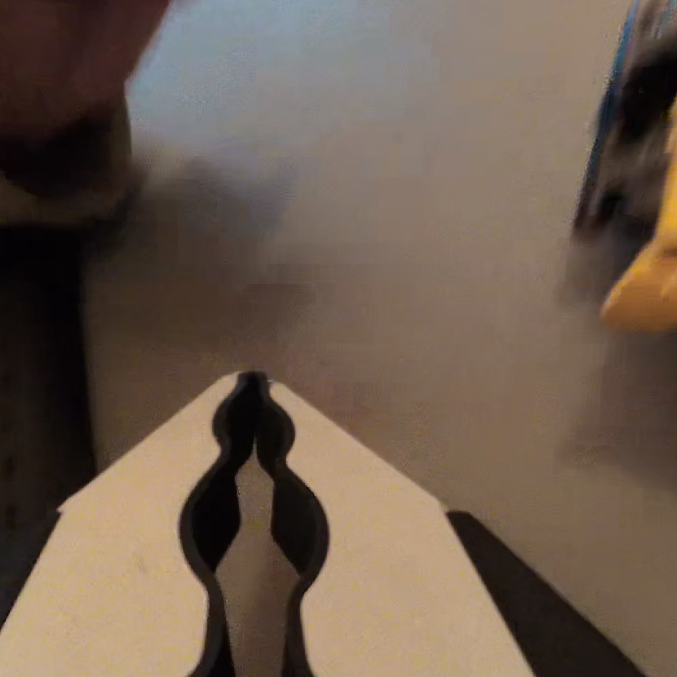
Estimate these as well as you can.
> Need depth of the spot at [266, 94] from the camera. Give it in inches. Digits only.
11.4
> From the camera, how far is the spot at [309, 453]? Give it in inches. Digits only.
4.2
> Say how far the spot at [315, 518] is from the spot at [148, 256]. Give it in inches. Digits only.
8.7
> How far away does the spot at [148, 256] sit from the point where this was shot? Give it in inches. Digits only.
11.4
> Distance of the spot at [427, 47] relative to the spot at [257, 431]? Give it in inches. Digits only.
6.7
